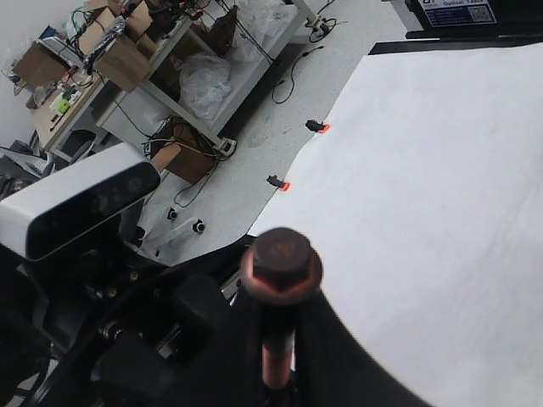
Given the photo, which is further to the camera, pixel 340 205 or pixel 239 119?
pixel 239 119

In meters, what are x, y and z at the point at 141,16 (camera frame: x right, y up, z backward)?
(-0.735, 0.932, -2.311)

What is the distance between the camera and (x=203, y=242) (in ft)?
7.711

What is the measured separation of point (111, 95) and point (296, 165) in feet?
8.504

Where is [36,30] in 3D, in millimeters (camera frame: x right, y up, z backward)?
(-1957, 1275, -3441)

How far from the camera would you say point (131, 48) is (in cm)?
222.1

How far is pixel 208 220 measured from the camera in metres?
2.446

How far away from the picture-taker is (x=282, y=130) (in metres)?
2.456

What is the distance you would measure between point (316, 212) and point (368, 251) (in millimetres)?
131

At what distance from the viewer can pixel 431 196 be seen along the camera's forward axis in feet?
1.752

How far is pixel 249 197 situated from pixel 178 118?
0.870 metres

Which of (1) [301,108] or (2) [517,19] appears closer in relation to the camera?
(2) [517,19]

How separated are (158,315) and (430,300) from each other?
354 mm

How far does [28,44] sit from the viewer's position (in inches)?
133.89

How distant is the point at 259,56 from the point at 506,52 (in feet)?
7.624

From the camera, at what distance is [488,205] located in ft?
1.568

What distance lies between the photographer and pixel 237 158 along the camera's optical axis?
103.47 inches

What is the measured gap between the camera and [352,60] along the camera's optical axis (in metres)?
2.361

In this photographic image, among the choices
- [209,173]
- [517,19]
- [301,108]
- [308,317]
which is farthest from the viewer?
[209,173]

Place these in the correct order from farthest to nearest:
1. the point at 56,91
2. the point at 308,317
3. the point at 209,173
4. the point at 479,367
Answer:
the point at 56,91 → the point at 209,173 → the point at 479,367 → the point at 308,317

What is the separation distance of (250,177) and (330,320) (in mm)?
2314

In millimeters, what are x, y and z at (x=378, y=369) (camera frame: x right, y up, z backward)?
(19, -33, -75)

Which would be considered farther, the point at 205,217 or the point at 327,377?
the point at 205,217
